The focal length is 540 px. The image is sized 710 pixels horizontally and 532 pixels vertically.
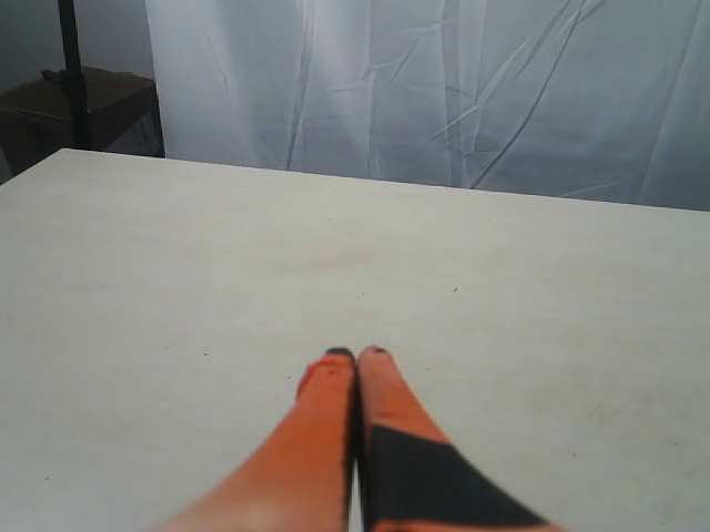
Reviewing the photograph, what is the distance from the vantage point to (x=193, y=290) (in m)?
0.467

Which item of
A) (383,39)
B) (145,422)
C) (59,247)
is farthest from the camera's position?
(383,39)

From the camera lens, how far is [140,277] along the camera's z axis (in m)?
0.478

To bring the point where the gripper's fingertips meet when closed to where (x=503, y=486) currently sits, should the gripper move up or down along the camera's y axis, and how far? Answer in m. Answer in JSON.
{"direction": "down", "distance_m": 0.112}

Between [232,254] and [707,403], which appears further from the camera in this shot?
[232,254]

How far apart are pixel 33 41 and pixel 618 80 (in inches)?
34.21

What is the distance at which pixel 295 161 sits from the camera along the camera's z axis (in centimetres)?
83.6

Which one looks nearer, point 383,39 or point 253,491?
point 253,491

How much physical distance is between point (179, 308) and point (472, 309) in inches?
9.67

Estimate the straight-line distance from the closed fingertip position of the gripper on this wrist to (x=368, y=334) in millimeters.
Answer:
317

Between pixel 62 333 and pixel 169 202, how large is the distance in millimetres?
226

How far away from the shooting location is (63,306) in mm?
437

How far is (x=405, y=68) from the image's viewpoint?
76.8cm

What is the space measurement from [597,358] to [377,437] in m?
0.400

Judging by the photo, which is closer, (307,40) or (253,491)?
(253,491)

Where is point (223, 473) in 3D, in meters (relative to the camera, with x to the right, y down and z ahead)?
(-0.075, 0.135, 0.318)

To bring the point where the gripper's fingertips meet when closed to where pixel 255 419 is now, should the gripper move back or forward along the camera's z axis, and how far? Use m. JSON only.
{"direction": "forward", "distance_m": 0.234}

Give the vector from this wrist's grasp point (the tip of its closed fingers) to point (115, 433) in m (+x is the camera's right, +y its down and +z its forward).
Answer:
(-0.147, 0.086, 0.217)

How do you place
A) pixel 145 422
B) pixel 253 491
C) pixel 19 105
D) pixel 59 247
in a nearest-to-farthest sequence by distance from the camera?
pixel 253 491 → pixel 145 422 → pixel 59 247 → pixel 19 105

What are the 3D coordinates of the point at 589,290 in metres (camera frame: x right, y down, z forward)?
(0.221, 0.046, 0.515)

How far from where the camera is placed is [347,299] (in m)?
0.471

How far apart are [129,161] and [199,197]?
0.468 ft

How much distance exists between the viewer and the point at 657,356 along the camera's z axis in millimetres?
438

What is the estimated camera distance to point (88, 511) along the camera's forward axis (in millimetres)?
294

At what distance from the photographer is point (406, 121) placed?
0.806 m

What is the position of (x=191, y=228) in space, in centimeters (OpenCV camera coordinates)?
(-16.5, -1.3, 55.9)

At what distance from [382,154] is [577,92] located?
0.286 metres
